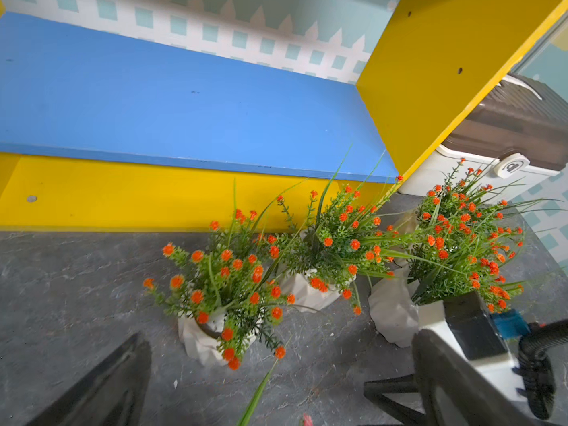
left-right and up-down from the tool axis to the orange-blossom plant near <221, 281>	Left by 4.4 centimetres; down by 5.6 centimetres.
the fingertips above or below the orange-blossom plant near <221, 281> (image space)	Below.
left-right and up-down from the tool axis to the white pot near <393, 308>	Right by 14.8 centimetres; down by 19.4 centimetres.
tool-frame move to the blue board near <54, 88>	Left by 22.9 centimetres; up by 5.6 centimetres; forward by 23.0 centimetres.
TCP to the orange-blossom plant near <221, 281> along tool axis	9.1 centimetres.
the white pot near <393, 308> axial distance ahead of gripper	19.1 centimetres.
